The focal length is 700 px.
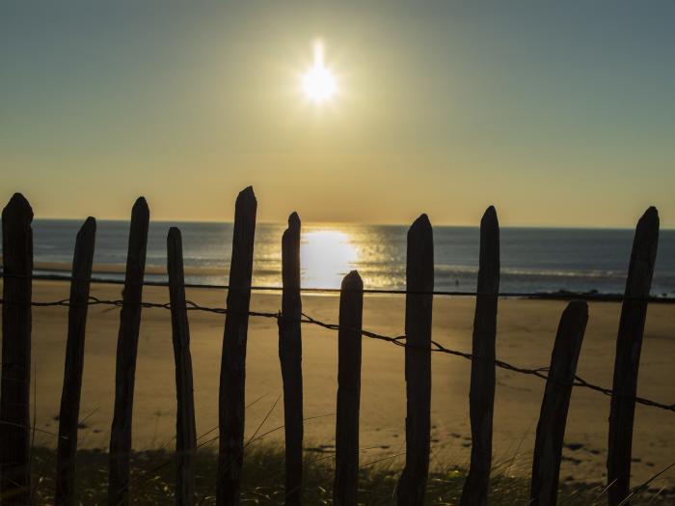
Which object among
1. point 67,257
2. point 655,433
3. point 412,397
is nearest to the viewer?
point 412,397

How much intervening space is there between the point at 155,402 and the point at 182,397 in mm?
5011

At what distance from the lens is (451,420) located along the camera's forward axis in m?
7.71

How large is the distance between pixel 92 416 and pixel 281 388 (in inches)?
91.5

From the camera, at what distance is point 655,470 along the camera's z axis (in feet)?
21.0

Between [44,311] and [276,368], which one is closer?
[276,368]

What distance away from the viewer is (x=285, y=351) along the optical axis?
10.3ft

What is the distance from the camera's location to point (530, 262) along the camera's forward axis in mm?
61406

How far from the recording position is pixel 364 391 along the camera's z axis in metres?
8.67

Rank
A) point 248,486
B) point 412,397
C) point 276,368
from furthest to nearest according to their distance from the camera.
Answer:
point 276,368 → point 248,486 → point 412,397

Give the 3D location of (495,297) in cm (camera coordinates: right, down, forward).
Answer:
(66, 19, 294)

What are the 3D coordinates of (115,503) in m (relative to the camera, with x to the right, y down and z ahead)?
(-1.07, 1.20, 3.37)

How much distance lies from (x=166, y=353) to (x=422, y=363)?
8286mm

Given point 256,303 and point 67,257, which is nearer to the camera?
point 256,303

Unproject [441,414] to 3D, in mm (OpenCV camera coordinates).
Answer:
(1176, 1832, 7953)

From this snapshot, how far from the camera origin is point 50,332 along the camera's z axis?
12.4 m

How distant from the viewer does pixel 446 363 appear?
35.1 feet

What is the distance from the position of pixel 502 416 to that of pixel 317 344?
13.7 feet

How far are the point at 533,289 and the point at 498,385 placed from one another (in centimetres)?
2592

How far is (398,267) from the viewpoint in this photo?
5334 cm

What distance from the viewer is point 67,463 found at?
3369mm

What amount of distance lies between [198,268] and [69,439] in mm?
42340
